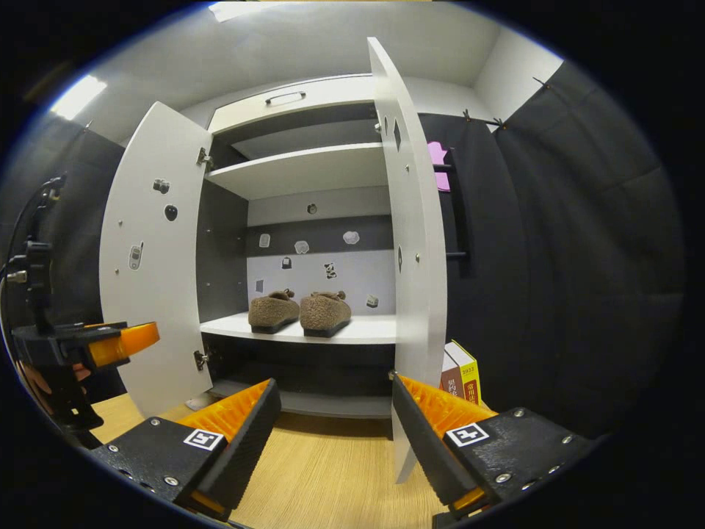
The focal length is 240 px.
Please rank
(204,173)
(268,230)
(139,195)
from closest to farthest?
(139,195), (204,173), (268,230)

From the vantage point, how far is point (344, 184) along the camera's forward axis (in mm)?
697

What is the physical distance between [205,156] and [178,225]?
0.805ft

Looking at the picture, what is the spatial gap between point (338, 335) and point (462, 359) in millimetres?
283

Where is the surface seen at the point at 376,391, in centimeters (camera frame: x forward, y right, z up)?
(49.5, 6.5, -35.2)

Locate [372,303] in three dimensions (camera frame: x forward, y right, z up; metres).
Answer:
(0.732, 0.065, -0.141)

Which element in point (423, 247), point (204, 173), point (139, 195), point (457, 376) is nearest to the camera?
point (423, 247)

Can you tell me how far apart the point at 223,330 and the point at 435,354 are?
0.478m

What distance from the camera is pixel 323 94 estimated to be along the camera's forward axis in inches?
18.46

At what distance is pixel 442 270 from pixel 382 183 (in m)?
0.620

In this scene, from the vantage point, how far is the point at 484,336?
76.7 centimetres

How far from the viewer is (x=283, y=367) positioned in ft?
2.066

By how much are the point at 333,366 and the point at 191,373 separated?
42.9 centimetres

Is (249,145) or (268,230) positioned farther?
(268,230)

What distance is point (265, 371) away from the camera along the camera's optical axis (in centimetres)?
59.4

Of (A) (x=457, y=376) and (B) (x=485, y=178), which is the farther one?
(B) (x=485, y=178)

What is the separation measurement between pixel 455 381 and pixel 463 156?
981 millimetres

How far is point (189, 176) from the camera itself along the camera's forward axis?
430 mm

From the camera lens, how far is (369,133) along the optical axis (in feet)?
2.063

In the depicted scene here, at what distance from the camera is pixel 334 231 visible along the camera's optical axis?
2.460 ft

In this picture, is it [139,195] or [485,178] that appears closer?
[139,195]

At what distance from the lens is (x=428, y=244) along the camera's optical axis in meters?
0.167

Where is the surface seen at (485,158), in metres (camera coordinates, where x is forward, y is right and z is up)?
(0.836, 0.616, 0.544)
